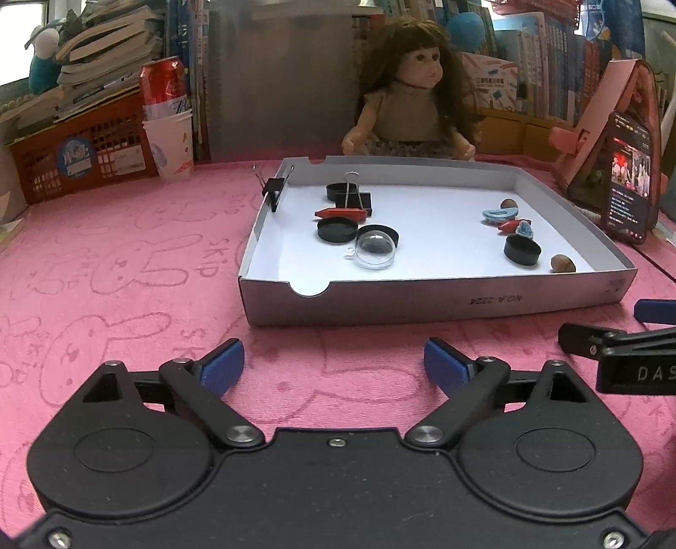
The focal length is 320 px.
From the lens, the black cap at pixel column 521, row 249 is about 23.3 cm away.
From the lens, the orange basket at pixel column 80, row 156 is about 39.9 cm away.
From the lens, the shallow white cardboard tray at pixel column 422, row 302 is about 17.0 cm away.
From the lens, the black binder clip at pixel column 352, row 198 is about 29.0 cm away.
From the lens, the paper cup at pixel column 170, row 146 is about 37.4 cm away.
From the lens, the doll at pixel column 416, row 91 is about 36.8 cm away.
